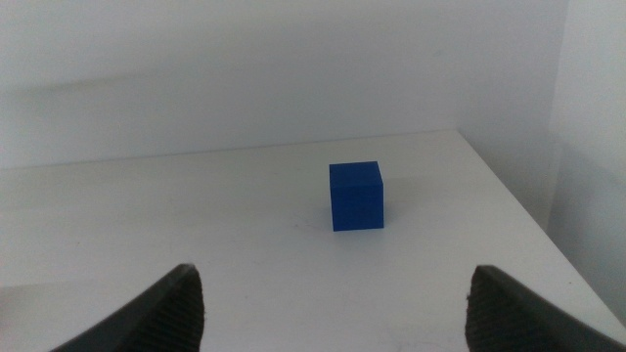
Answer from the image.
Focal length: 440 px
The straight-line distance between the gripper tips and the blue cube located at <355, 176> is 13 inches.
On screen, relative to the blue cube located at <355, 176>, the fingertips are lower.
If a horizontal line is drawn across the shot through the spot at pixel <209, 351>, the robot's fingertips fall above it.
